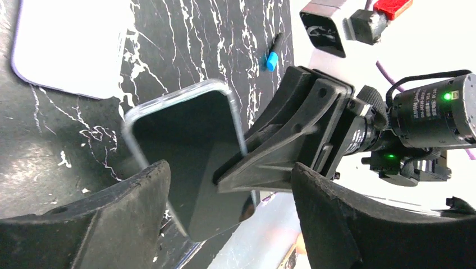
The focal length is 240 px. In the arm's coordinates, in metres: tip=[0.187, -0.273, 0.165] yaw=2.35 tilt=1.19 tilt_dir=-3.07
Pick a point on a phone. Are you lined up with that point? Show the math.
Phone: pixel (182, 130)
Where the gripper would land if it went straight down: (176, 158)
Error right in the picture: about -0.002 m
Error up in the picture: about 0.020 m
Picture right, in the arm's axes = (cos(yaw), sin(yaw)) = (cos(2.35), sin(2.35)) = (-0.703, 0.711)
Picture up, in the arm's axes = (-sin(yaw), cos(yaw)) = (-0.711, -0.703)
Move = error right * picture right + error up * picture up = -0.002 * (-0.703, 0.711) + 0.020 * (-0.711, -0.703) = (-0.013, -0.015) m
Target = tip + move = (0.187, -0.273) + (-0.013, -0.015) = (0.174, -0.288) m
Length of the move = sqrt((-0.013)^2 + (-0.015)^2) = 0.01985 m
Lined up (within 0.02 m)? 0.01985 < 0.02, so yes
